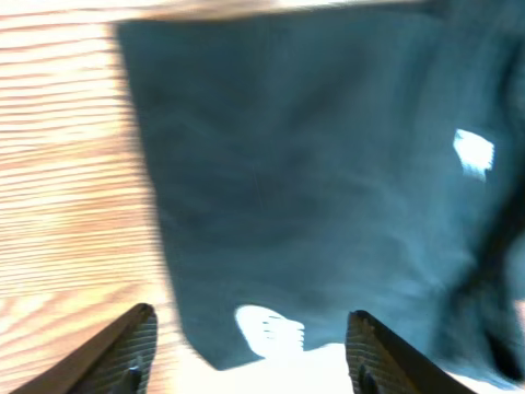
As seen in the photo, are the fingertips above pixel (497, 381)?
Yes.
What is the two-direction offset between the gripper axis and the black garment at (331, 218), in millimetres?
Go 43 mm right and 22 mm down.
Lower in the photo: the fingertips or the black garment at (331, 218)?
In the photo, the fingertips appear lower than the black garment at (331, 218).
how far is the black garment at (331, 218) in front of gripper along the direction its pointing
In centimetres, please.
About 9.6 cm.
